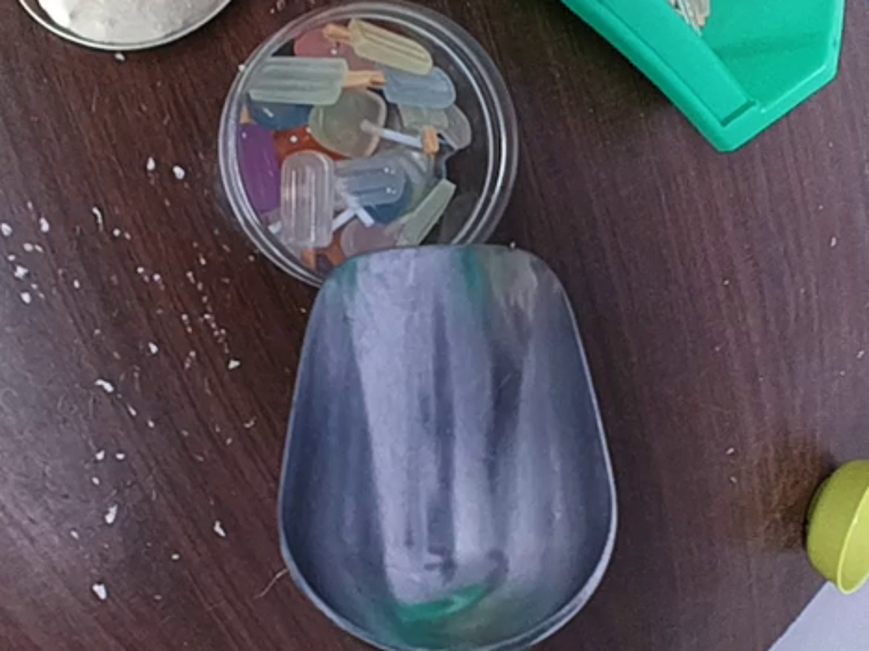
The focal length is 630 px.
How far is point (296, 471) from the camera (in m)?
0.104
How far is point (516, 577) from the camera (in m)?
0.091
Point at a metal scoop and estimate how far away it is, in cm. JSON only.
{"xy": [445, 497], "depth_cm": 9.4}
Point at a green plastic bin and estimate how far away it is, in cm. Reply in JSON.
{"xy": [763, 54], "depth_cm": 24.9}
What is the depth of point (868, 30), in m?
0.381
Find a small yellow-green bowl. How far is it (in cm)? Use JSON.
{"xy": [855, 504], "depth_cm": 38.1}
